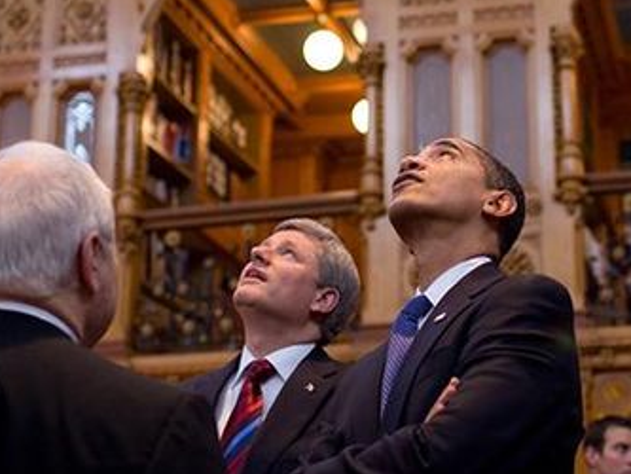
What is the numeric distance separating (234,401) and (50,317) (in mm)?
1133

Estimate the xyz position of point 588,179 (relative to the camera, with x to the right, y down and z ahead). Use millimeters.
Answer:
(1344, -285, 7029)

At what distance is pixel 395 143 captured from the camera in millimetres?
7444

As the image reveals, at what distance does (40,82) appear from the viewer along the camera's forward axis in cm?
825

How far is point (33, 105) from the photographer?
822cm

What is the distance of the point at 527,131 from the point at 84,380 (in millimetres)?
5869

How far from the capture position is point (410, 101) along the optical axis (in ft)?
24.6

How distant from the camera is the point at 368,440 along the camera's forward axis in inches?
88.4

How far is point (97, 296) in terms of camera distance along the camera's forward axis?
1.72 m

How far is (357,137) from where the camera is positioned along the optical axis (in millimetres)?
10739

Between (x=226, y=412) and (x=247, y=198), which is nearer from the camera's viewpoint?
(x=226, y=412)

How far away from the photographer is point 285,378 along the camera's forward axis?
2.74m

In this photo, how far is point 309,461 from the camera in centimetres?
225

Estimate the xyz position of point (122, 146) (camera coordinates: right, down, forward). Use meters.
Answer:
(-1.05, -0.49, 8.00)

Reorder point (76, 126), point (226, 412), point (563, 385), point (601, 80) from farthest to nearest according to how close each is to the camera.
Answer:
point (601, 80)
point (76, 126)
point (226, 412)
point (563, 385)

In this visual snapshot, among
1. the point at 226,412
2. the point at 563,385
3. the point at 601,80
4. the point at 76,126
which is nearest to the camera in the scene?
the point at 563,385

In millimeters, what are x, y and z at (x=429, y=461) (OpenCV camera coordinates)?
(155, 306, 1963)

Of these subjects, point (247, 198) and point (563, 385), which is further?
point (247, 198)

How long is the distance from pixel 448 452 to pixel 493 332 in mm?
238

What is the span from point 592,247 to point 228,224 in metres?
1.94

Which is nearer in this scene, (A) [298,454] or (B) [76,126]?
(A) [298,454]

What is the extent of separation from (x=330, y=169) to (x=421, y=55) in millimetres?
3417

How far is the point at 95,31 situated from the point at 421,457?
21.7 feet
